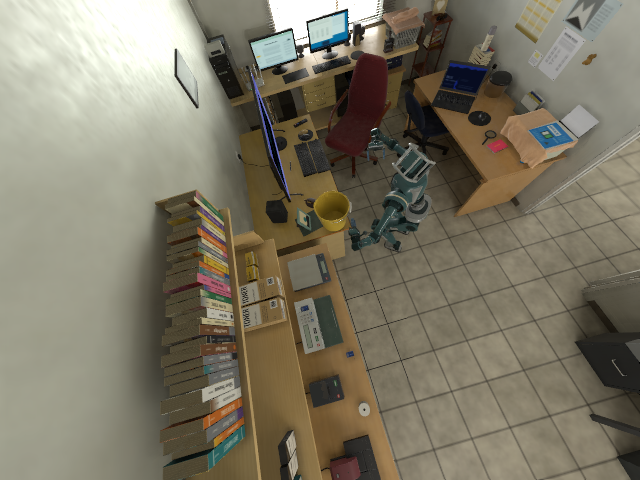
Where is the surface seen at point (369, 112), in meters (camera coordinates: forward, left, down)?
(2.702, -0.590, -1.520)

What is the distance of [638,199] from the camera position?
2.509 meters

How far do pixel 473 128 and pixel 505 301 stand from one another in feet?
5.766

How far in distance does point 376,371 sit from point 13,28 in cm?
275.4

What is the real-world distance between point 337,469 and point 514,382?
1805 millimetres

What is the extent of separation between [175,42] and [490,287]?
3.452m

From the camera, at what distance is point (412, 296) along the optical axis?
241.0 cm

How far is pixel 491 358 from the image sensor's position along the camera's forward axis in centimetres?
211.1

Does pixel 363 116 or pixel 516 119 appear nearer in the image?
pixel 516 119

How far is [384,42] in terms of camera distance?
2.575m

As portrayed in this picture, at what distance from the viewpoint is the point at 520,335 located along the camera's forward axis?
2153 millimetres

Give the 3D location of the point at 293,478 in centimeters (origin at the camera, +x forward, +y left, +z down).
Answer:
(88.8, 10.4, 93.5)

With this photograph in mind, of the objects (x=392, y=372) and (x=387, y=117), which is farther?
(x=387, y=117)

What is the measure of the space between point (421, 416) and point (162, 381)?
2.220 m

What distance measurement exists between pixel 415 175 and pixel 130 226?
155.7 centimetres

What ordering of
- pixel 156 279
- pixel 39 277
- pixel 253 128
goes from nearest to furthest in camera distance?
pixel 39 277, pixel 156 279, pixel 253 128

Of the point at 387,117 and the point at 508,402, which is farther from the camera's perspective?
the point at 387,117

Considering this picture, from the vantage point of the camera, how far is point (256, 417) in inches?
41.84

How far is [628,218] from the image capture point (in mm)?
2444

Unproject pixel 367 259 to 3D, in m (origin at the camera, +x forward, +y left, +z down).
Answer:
(2.629, -0.551, 0.226)

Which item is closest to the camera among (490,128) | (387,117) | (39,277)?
(39,277)

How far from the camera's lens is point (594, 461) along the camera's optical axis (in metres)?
1.769

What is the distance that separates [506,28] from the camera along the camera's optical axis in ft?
7.164
